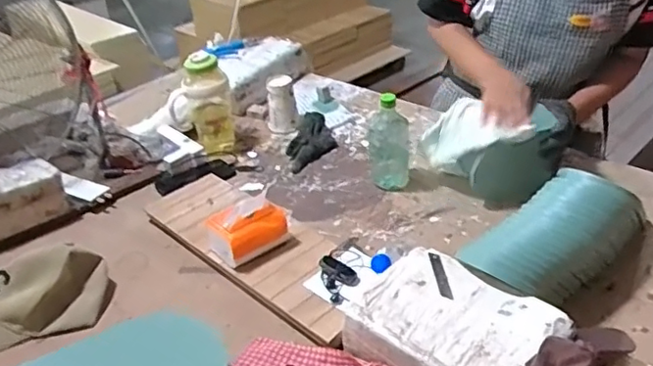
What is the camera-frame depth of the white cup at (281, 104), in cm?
146.3
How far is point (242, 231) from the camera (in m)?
1.01
